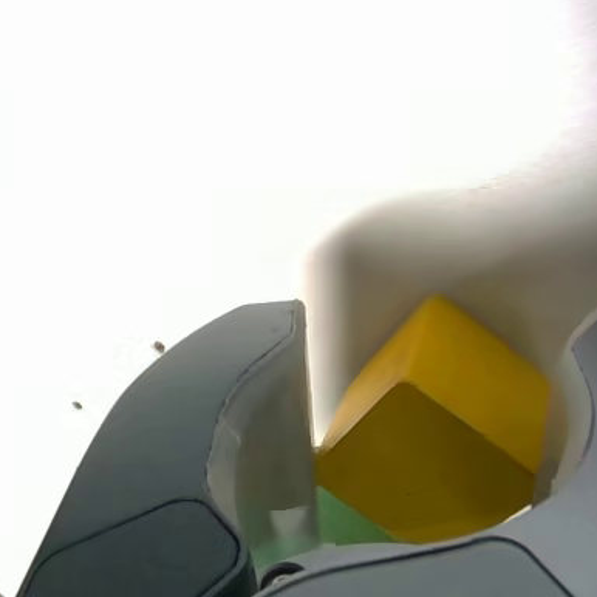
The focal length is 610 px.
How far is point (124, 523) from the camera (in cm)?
7.3
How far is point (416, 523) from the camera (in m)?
0.143
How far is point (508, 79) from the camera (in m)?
0.125
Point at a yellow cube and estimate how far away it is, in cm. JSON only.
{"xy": [429, 450], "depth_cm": 13.5}
